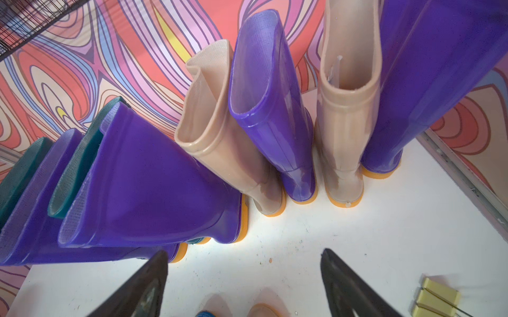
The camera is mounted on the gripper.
the beige rain boot at pixel x=210, y=135 L/R: Left
the purple boot at pixel x=267, y=109 separation from fingertips: 0.099 m
up-down alignment to the beige rain boot at pixel x=210, y=135, tool frame: 0.038 m up
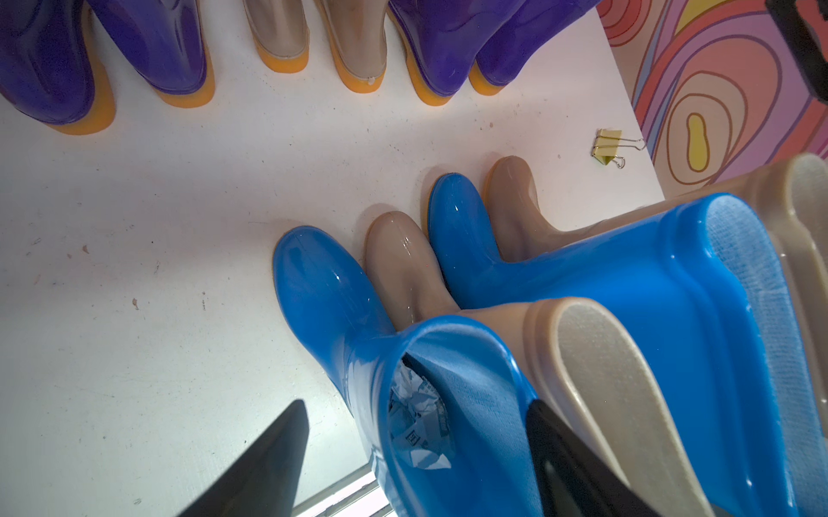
the blue boot at pixel x=668, y=270 L/R: Right
the purple boot at pixel x=541, y=18 separation from fingertips: 0.399 m
up-down alignment to the glossy beige rubber boot at pixel x=277, y=22, tool frame: 0.149 m up
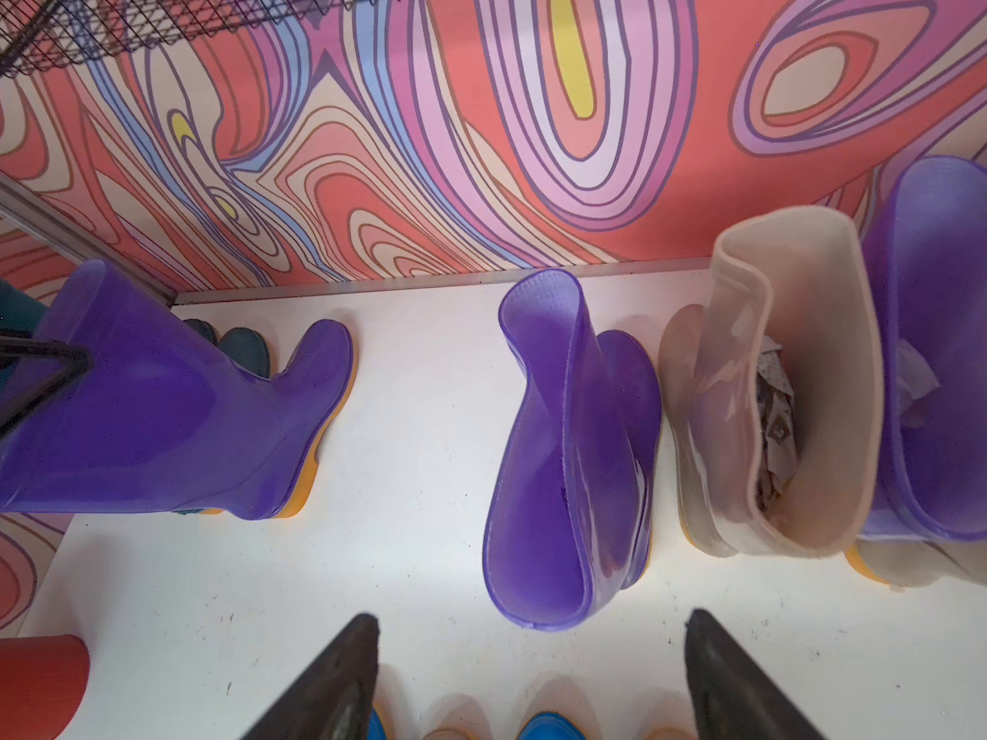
the purple rain boot at pixel x=566, y=546 L/R: Right
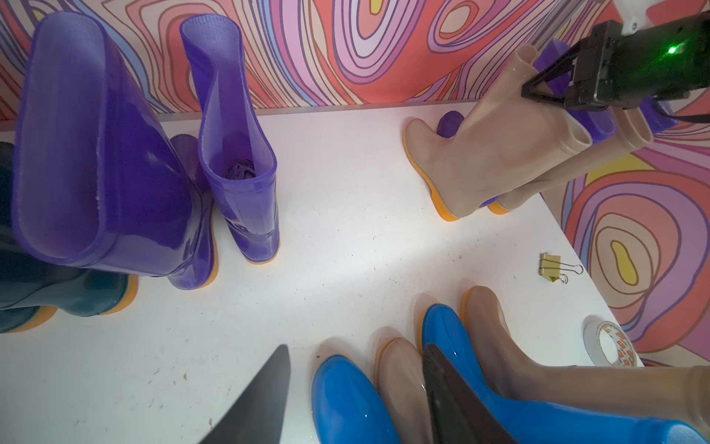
the beige rain boot at pixel x=516, y=136 L/R: Right
